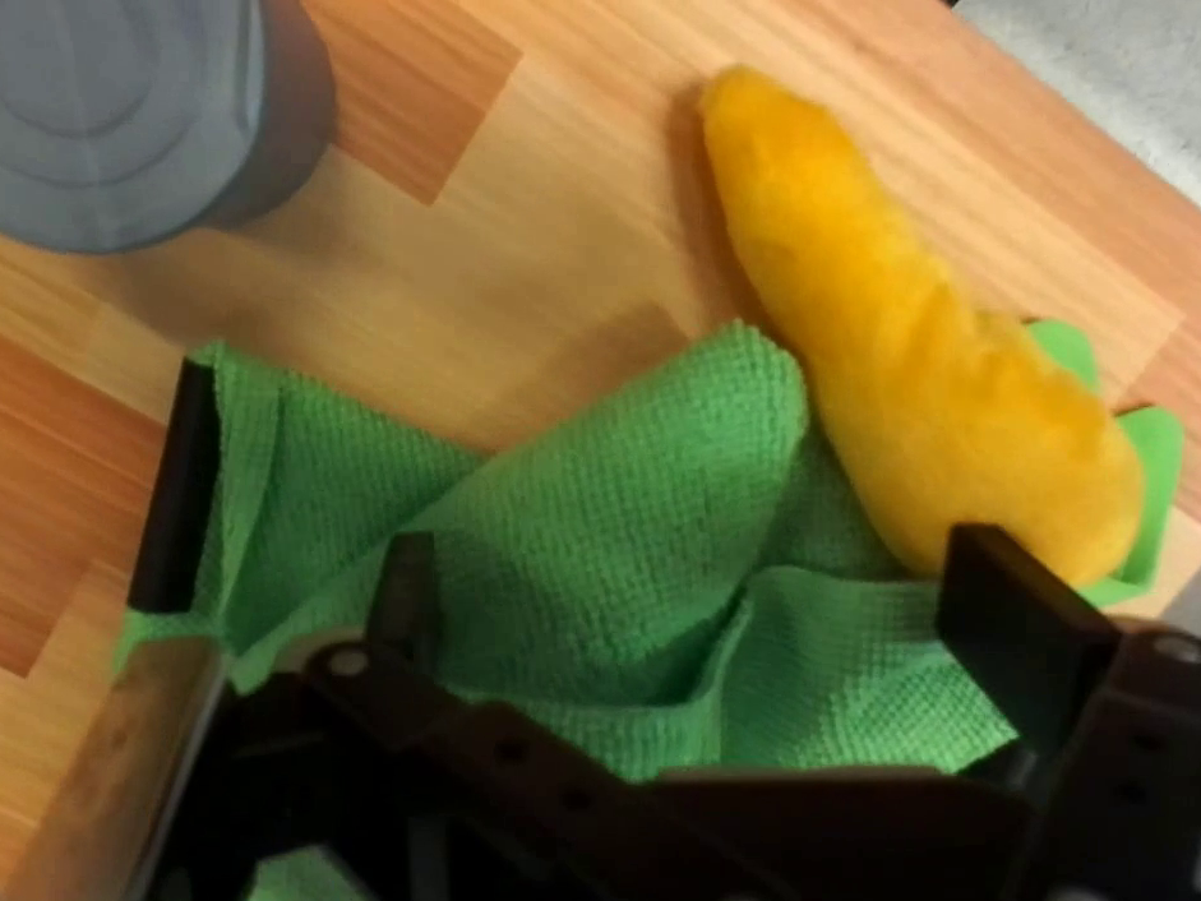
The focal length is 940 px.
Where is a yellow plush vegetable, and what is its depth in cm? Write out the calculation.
Pixel: (975, 438)
Edges: (714, 176), (1093, 579)
Size in pixels = sqrt((1093 - 714)^2 + (579 - 176)^2) = 553 px
Physical size: about 9.9 cm
Distance = focal length * physical size / size in pixels = 940 * 9.9 / 553 = 16.8 cm
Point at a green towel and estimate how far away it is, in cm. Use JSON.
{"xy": [686, 608], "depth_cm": 17.5}
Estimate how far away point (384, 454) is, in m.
0.183
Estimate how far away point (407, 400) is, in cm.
18.7
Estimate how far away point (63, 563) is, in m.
0.187
